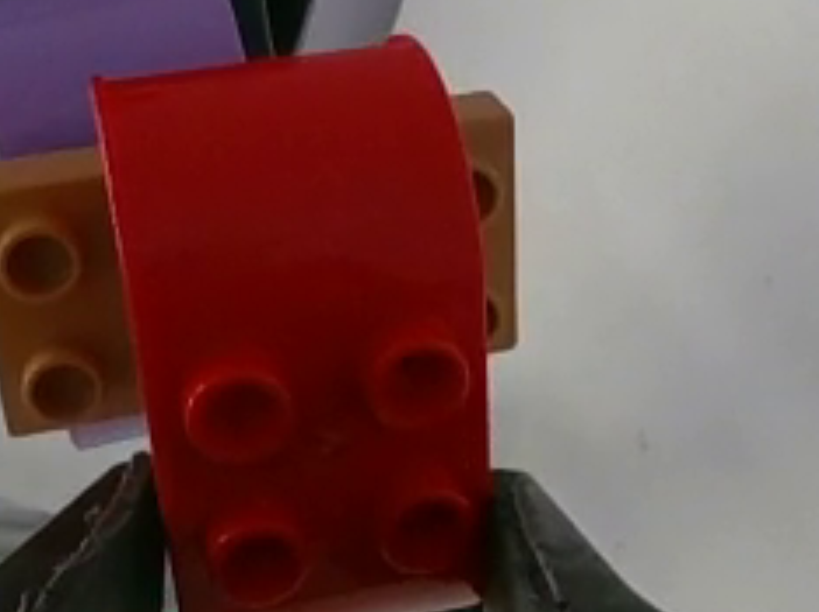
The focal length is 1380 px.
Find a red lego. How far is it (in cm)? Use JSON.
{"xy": [295, 208], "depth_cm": 12.1}
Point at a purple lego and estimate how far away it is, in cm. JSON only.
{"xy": [131, 22], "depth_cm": 16.5}
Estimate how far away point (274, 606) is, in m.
0.132
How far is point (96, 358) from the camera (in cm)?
14.2
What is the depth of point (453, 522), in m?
0.134
